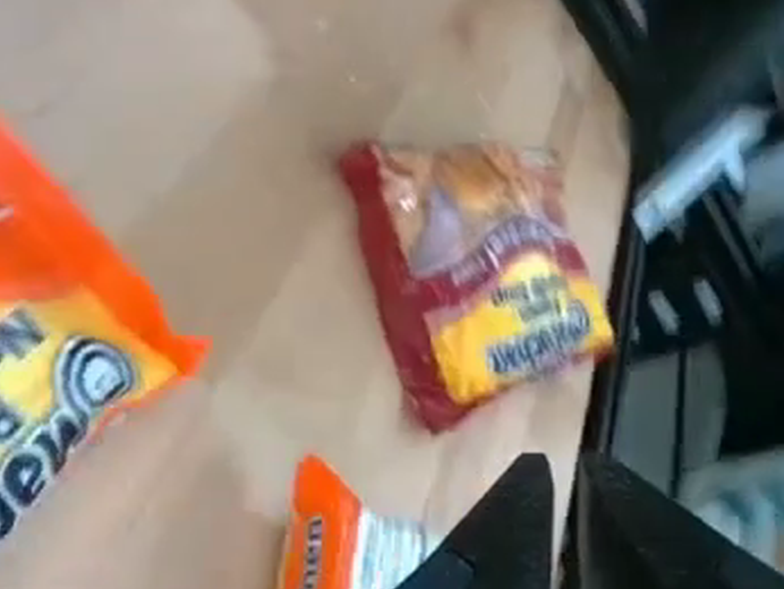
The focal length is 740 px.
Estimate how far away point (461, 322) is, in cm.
29.8
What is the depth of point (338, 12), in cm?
33.0
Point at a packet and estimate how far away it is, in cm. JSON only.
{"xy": [492, 311], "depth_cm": 31.2}
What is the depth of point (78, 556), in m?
0.186
